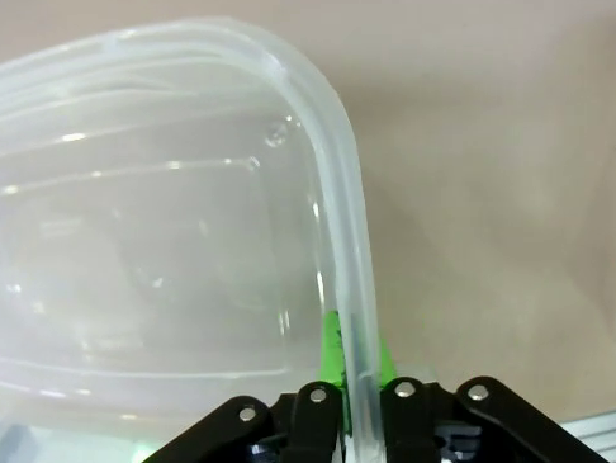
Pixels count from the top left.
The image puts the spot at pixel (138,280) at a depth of 222 mm.
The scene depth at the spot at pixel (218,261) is 212 mm.
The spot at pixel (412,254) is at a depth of 198 mm.
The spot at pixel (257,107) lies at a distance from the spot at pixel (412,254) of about 91 mm.
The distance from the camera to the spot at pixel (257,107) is 184 mm.
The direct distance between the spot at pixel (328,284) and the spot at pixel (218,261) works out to 52 mm.
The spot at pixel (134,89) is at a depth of 187 mm.
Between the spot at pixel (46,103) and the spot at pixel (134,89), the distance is 53 mm.
